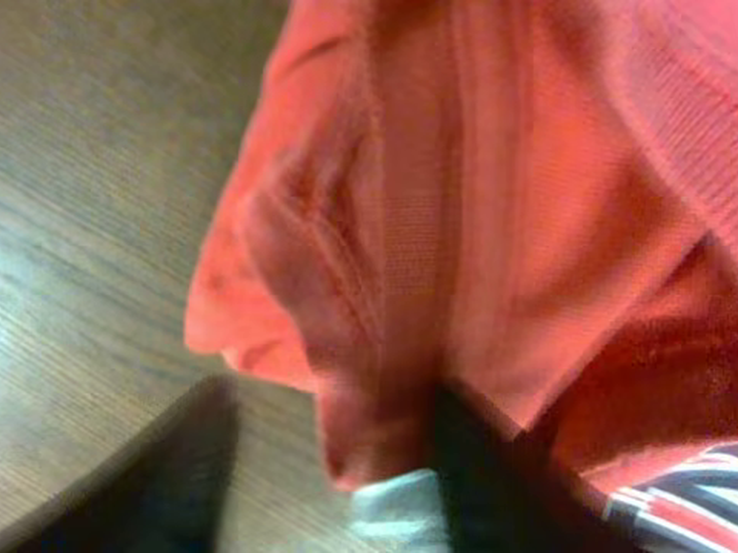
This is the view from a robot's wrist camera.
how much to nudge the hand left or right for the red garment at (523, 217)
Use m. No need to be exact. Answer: right by 0.04 metres
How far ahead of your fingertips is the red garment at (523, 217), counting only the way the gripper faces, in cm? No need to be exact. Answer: approximately 2 centimetres
